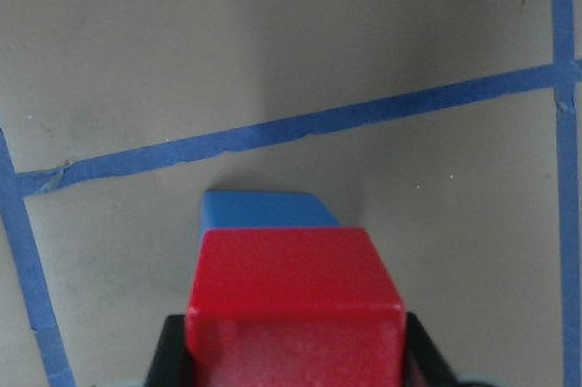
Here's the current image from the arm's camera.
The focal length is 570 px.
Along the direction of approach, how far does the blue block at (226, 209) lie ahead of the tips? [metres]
approx. 0.057 metres

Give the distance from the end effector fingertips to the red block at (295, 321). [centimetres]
approx. 3.0 centimetres

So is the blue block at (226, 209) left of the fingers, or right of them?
left

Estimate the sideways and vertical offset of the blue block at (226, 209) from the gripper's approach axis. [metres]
0.020 metres left; 0.025 metres up

